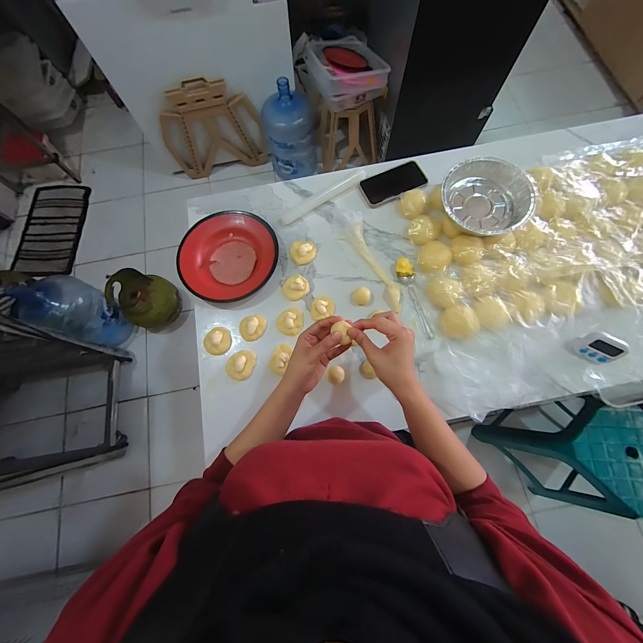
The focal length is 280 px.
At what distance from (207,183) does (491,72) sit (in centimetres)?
160.6

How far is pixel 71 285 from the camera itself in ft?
3.871

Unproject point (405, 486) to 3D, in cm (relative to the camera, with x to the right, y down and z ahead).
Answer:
(7.1, 13.9, 23.5)

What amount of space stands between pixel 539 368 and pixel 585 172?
0.459 metres

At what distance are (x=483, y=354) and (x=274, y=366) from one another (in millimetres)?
394

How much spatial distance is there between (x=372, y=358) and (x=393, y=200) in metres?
0.434

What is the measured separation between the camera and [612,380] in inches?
20.38

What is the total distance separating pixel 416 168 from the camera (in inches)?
25.79

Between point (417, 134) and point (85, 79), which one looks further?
point (85, 79)

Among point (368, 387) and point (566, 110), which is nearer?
point (368, 387)

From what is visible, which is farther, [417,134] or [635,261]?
[417,134]

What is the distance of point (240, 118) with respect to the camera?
1467 mm

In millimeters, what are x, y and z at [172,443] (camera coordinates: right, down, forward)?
(-702, 573, 1306)

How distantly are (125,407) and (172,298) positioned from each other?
560 millimetres

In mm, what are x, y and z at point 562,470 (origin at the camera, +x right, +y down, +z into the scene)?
(991, 611, 1140)

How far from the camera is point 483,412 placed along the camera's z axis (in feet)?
1.615

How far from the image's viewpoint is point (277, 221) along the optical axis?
25.08 inches

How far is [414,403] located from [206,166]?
1876 mm

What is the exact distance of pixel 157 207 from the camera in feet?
5.452

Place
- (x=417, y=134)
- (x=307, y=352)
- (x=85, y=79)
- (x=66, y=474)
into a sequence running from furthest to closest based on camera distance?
1. (x=85, y=79)
2. (x=417, y=134)
3. (x=66, y=474)
4. (x=307, y=352)

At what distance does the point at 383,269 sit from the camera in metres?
0.592

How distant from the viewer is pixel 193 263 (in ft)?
1.941

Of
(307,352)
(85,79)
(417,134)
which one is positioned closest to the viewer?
(307,352)
